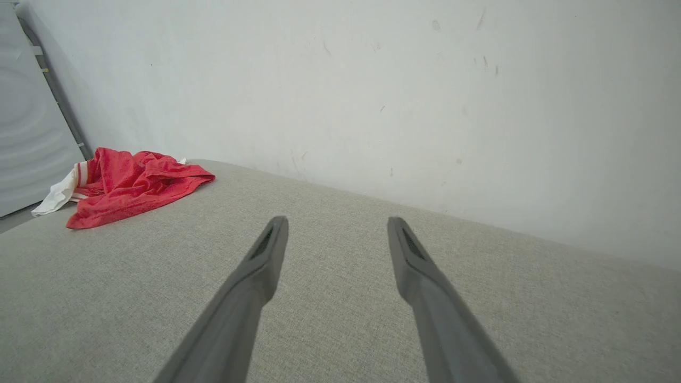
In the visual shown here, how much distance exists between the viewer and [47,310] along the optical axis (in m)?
0.254

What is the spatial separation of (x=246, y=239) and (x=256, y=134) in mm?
447

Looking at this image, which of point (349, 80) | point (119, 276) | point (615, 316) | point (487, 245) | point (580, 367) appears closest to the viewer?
point (580, 367)

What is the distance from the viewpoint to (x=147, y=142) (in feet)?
3.445

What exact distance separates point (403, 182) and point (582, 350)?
0.383 meters

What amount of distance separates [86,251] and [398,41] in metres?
0.544

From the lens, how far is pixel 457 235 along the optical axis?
13.55 inches

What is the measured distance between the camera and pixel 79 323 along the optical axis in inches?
9.37

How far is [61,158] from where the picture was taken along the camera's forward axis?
1.243m

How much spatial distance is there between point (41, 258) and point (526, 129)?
27.74 inches

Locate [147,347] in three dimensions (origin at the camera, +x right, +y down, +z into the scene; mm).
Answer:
(-161, 133, 216)

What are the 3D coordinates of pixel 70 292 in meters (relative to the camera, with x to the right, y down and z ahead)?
(-0.288, 0.110, 0.270)

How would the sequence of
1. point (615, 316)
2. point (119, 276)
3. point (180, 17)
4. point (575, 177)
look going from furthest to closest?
1. point (180, 17)
2. point (575, 177)
3. point (119, 276)
4. point (615, 316)

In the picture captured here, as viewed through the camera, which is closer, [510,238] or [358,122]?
[510,238]

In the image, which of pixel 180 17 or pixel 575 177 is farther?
pixel 180 17

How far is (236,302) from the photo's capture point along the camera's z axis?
7.1 centimetres

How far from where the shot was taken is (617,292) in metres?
0.258

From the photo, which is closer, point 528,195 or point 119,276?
point 119,276

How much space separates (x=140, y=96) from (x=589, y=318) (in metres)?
1.247

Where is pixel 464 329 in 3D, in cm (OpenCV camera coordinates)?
(3.0, 3.3, 6.2)

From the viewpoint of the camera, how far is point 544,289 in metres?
0.261

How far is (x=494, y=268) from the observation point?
0.938 feet

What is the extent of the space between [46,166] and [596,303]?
191.8 centimetres
